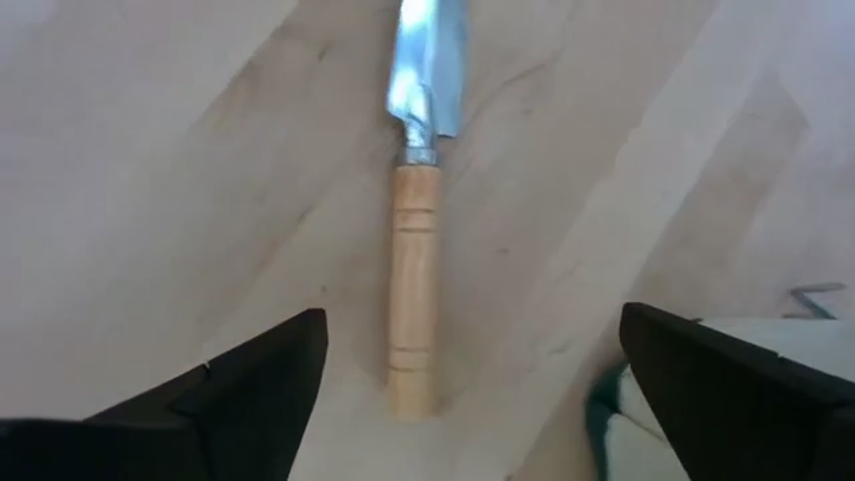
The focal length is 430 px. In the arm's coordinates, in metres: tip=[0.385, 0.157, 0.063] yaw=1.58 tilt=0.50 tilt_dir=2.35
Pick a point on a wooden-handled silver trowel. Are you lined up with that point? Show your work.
Wooden-handled silver trowel: pixel (429, 64)
Going straight down, the gripper lands at: (402, 294)
Gap right in the picture ≈ 0.005 m
Gap up in the picture ≈ 0.081 m
Picture right, in the arm's axes = (cos(yaw), sin(yaw)) = (cos(1.58), sin(1.58)) = (-0.009, 1.000)
Picture up, in the arm's axes = (-sin(yaw), cos(yaw)) = (-1.000, -0.009)
Move = gap right × picture right + gap up × picture up = 0.005 × (-0.009, 1.000) + 0.081 × (-1.000, -0.009) = (-0.081, 0.004) m
New position = tip + move = (0.385, 0.157) + (-0.081, 0.004) = (0.304, 0.161) m
Distance to move = √((-0.081)² + 0.004²) = 0.081 m
Lined up (within 0.02 m)? 0.081 ≥ 0.02, so no
